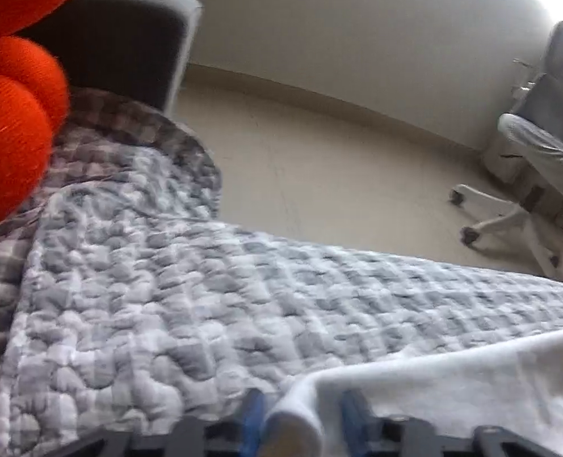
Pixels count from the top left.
Operator: Let me know the depth of pixel column 512, row 157.
(A) 0.90 m
(B) 1.93 m
Robot: B
Operator: ok so pixel column 158, row 176 and pixel column 255, row 51, which one is further away from the camera in this shot
(A) pixel column 255, row 51
(B) pixel column 158, row 176
Robot: A
Operator: how far is it pixel column 306, row 92 to pixel column 133, row 282
(A) 1.83 m
(B) 0.47 m
(C) 3.62 m
(D) 0.93 m
Robot: A
Operator: What distance separates pixel column 341, row 151 from the camera?
(A) 1.68 m
(B) 0.39 m
(C) 0.81 m
(D) 0.19 m
Robot: A
Operator: Tell me the distance between the camera and pixel column 459, row 42.
(A) 0.67 m
(B) 1.83 m
(C) 1.10 m
Robot: B
Operator: So how far away from us is pixel column 133, row 282 in this picture?
(A) 0.13 m
(B) 0.23 m
(C) 0.07 m
(D) 0.04 m
Robot: B
Operator: Give an estimate of the distance between pixel column 158, row 176 and pixel column 512, row 157.
(A) 2.04 m
(B) 3.46 m
Robot: A
